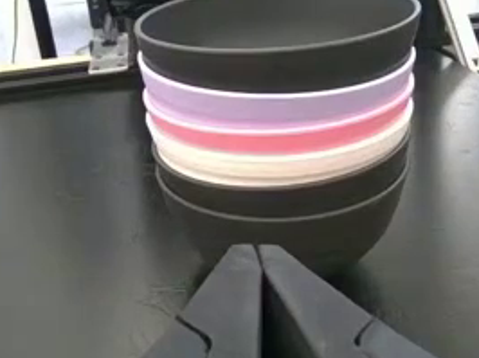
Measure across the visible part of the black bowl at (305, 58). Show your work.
Actual span: about 13.2 cm
Opposite edges: (137, 37), (413, 37)
Apparent span = 413 - 137 = 276 px
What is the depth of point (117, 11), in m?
0.724
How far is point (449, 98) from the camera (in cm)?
60.7
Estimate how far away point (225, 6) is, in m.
0.374
